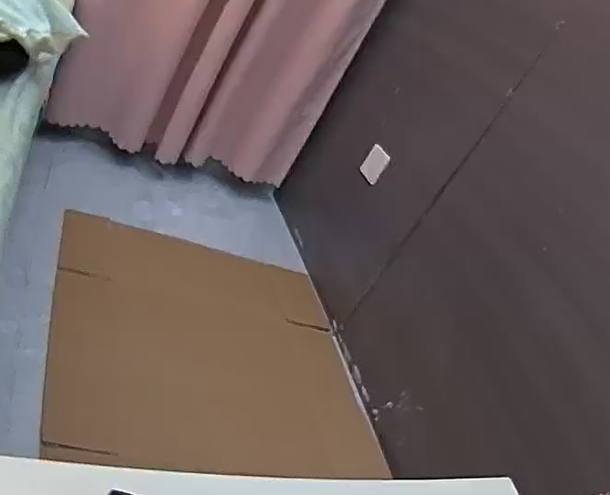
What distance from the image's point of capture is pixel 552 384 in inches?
32.94

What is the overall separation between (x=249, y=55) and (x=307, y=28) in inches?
7.25

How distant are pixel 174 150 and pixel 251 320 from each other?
60.9 centimetres

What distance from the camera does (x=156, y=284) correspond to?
1.193 meters

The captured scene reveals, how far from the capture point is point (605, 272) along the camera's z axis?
816 millimetres

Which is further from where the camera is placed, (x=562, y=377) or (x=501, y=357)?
(x=501, y=357)

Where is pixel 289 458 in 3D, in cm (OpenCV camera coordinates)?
(-2.5, 37.6, 96.2)

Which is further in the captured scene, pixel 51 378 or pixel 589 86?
pixel 589 86

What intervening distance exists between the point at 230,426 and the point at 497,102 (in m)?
0.854

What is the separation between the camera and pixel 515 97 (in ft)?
3.582

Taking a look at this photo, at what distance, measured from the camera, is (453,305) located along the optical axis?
1086mm

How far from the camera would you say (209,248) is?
142.6 centimetres

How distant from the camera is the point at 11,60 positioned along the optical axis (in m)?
0.621

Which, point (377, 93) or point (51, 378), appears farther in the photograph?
point (377, 93)

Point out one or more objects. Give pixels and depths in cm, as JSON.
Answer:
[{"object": "dark wall panel", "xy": [603, 249], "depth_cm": 83.4}]

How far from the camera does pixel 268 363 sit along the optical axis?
1.158 metres

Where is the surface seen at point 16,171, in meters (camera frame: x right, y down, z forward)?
(-0.284, -0.090, 0.517)

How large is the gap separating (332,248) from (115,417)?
809mm
